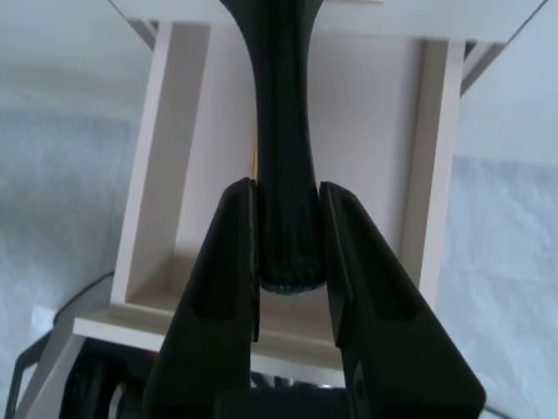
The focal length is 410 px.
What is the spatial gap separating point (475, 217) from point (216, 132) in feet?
2.096

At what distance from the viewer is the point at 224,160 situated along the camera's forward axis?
2.035ft

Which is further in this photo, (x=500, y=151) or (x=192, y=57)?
(x=500, y=151)

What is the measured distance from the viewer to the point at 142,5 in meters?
0.429

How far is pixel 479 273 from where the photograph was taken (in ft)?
3.088

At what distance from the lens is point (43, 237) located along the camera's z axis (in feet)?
3.463

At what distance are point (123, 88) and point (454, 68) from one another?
0.536 m

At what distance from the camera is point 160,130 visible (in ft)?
1.653

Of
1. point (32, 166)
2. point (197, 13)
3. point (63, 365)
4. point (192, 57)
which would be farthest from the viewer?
point (32, 166)

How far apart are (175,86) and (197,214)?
0.618ft

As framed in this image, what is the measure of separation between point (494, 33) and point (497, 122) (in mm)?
318

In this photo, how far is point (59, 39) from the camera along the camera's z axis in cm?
54.2

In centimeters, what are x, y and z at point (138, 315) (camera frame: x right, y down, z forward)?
(-16.2, 12.1, 46.8)

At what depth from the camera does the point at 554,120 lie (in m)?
0.670

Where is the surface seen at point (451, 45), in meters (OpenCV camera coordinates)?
(0.200, -0.191, 0.488)

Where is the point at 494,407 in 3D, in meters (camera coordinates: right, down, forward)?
(0.460, 0.423, 0.910)

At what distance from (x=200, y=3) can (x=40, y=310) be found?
963 mm

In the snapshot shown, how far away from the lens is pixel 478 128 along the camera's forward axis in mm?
750

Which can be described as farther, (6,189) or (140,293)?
(6,189)

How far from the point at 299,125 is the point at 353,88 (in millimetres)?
503

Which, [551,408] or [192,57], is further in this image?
[551,408]

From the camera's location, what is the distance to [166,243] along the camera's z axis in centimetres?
57.6

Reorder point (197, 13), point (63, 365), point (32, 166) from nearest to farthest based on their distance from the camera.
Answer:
point (197, 13), point (63, 365), point (32, 166)
